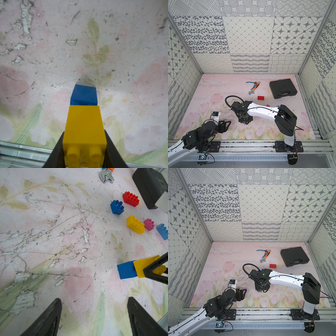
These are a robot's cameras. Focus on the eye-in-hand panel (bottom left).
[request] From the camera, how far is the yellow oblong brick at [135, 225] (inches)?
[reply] 11.0 in
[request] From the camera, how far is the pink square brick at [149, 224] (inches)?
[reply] 12.8 in
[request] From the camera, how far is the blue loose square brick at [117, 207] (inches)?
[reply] 10.4 in
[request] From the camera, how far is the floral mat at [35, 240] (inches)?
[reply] 6.5 in
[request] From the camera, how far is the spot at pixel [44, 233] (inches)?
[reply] 6.9 in
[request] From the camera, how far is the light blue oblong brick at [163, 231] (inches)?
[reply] 14.4 in
